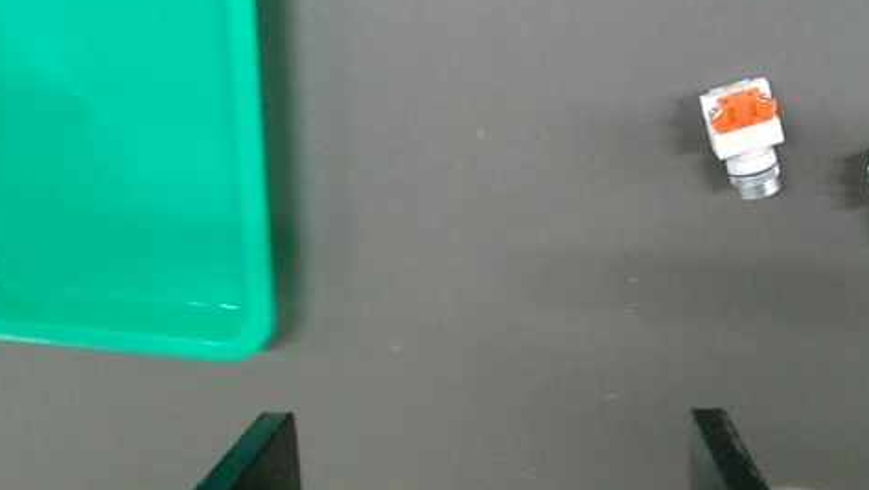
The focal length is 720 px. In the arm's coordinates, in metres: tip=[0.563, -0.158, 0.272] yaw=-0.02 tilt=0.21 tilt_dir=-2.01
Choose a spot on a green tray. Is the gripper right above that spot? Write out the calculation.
Green tray: pixel (107, 216)
Spot straight below the gripper: (563, 167)
Gap right in the image ~ -0.299 m
Gap up in the image ~ -0.032 m
Image right, in the arm's axes = (cos(yaw), sin(yaw)) = (cos(-0.02), sin(-0.02)) = (1.000, -0.020)
Image up, in the arm's axes = (-sin(yaw), cos(yaw)) = (0.020, 1.000)
Move = gap right * image right + gap up * image up = -0.299 * (1.000, -0.020) + (-0.032) * (0.020, 1.000) = (-0.300, -0.026) m
Goal = tip + move = (0.563, -0.158) + (-0.300, -0.026) = (0.263, -0.184) m
Distance to move = sqrt((-0.300)**2 + (-0.026)**2) = 0.301 m
Lined up (within 0.02 m)? 0.301 >= 0.02, so no
